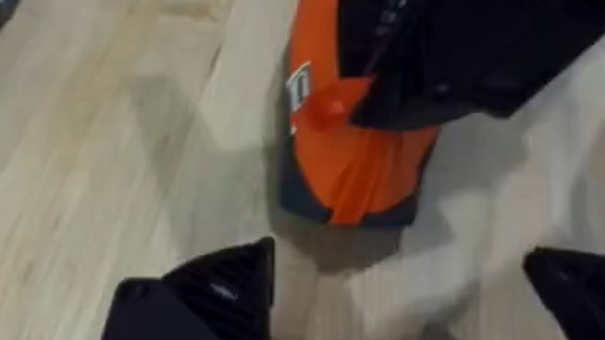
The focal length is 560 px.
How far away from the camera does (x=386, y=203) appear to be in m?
0.282

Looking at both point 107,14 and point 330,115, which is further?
point 107,14

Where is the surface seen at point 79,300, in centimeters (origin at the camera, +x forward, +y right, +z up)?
(27.4, -11.2, -6.5)

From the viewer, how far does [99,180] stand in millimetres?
313

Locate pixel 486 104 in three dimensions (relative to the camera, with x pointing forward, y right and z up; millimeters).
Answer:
(168, 53, 19)

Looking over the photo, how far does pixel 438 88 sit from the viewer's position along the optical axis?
6.60 inches

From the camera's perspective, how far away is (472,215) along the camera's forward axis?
338mm

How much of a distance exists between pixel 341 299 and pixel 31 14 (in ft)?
0.895

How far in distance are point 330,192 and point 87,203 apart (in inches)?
5.29

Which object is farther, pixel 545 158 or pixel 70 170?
pixel 545 158

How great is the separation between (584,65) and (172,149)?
0.990ft

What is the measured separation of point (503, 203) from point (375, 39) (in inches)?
7.09

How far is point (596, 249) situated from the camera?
1.108 ft

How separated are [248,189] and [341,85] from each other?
119 millimetres

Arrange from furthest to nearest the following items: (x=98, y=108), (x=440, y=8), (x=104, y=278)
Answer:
(x=98, y=108) → (x=104, y=278) → (x=440, y=8)

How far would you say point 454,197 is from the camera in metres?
0.343

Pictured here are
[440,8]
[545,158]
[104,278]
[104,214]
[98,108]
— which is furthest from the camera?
[545,158]

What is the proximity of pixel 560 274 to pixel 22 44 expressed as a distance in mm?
334

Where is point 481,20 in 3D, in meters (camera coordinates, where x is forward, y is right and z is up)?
(0.157, 0.048, 0.040)

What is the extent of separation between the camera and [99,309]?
0.273 metres

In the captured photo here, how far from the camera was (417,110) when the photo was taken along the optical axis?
0.603 ft

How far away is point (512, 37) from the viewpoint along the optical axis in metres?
0.152

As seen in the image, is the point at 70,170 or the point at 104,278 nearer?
the point at 104,278
